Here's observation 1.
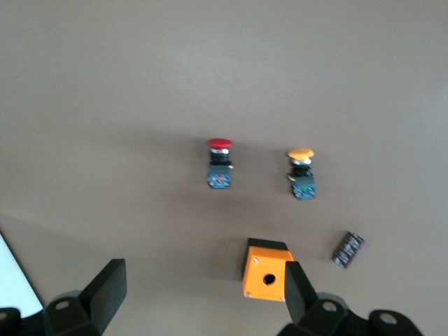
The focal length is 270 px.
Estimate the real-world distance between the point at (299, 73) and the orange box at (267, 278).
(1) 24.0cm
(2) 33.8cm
2
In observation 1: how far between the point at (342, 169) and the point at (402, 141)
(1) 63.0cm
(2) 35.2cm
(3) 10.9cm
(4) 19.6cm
3
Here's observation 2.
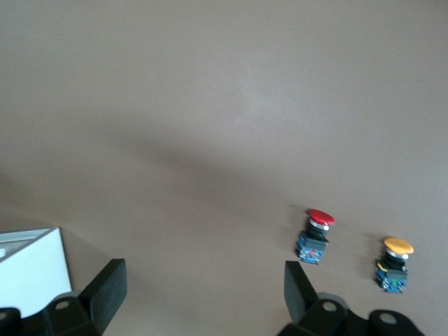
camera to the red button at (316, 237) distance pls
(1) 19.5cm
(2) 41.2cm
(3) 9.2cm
2
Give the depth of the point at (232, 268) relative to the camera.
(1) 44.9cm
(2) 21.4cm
1
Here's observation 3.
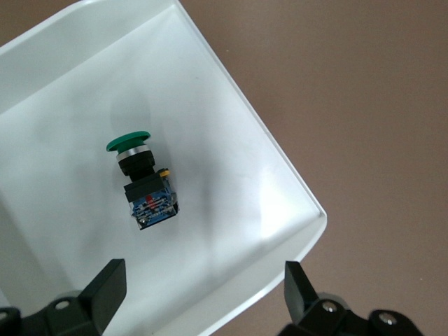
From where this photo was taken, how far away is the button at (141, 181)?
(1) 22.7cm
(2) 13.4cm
1
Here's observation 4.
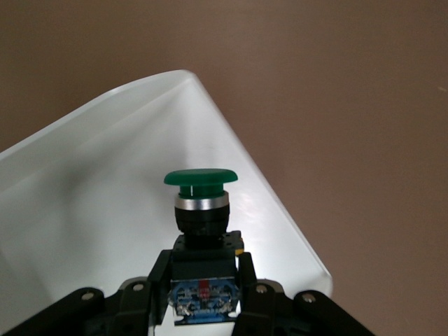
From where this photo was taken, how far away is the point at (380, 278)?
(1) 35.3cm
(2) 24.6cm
1
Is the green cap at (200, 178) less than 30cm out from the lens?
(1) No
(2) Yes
2
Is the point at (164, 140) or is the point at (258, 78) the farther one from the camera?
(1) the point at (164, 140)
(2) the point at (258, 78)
2
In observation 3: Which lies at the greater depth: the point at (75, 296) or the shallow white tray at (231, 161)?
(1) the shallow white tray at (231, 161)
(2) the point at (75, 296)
1
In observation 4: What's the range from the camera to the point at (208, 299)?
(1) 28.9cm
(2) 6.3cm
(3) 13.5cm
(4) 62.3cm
3
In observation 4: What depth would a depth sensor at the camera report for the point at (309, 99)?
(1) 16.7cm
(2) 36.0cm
2
